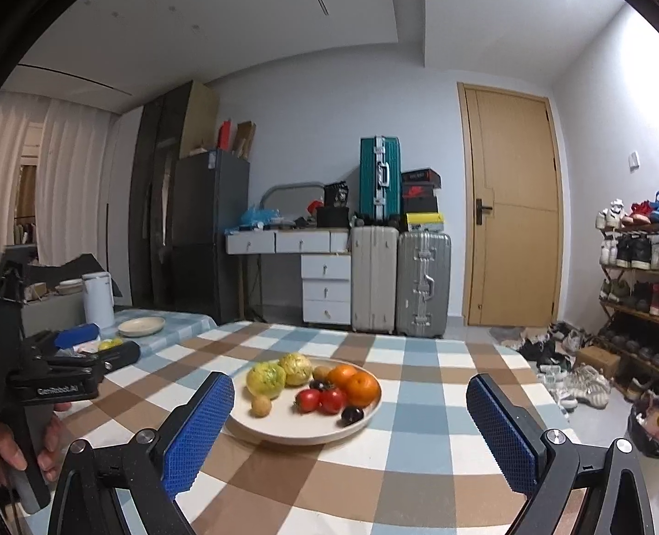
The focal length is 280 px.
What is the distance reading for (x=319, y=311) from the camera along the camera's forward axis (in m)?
2.00

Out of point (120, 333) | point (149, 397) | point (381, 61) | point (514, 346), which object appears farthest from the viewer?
point (381, 61)

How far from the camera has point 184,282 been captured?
2271 mm

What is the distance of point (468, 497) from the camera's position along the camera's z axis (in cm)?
15.5

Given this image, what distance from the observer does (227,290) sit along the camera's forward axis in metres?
2.25

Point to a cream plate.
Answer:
[291, 433]

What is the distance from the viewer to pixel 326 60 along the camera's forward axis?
231.8 centimetres

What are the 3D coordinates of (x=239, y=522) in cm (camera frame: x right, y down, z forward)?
(-7.5, 19.0, 14.2)

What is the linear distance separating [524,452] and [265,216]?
2.41 m

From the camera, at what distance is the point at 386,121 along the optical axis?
2234mm

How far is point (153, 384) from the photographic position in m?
0.35

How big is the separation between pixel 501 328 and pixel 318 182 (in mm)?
2054

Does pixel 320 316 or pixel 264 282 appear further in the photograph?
pixel 264 282

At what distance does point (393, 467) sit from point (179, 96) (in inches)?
128.68

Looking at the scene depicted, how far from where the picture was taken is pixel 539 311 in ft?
6.60

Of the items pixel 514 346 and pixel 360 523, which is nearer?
pixel 360 523

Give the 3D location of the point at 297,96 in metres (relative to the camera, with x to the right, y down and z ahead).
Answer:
(-0.341, -1.699, 2.417)

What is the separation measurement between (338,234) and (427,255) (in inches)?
24.34
